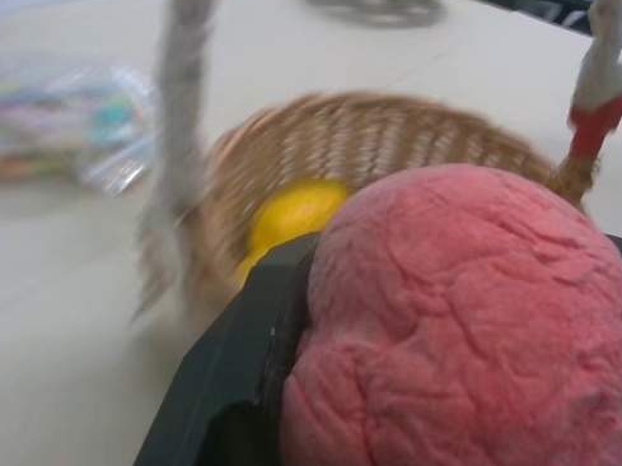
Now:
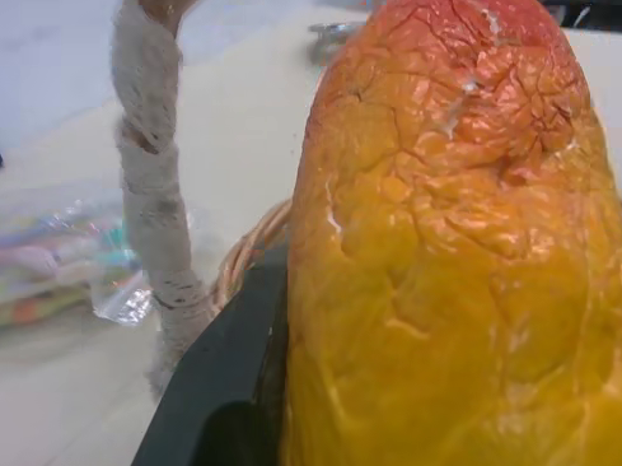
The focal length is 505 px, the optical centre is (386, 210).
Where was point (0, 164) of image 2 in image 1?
out of view
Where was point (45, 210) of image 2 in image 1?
[37, 79]
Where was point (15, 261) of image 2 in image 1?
[4, 120]
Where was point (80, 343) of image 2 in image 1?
[59, 203]
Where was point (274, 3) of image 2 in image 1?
out of view
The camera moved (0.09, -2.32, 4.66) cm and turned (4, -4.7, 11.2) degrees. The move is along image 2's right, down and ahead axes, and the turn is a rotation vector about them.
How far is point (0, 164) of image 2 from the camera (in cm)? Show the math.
In image 1: out of view, so can't triangulate
Depth by eye ≈ 53.8 cm
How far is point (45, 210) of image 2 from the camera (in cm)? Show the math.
In image 1: (37, 79)
Lens distortion: too large to triangulate
Depth by eye ≈ 37.5 cm
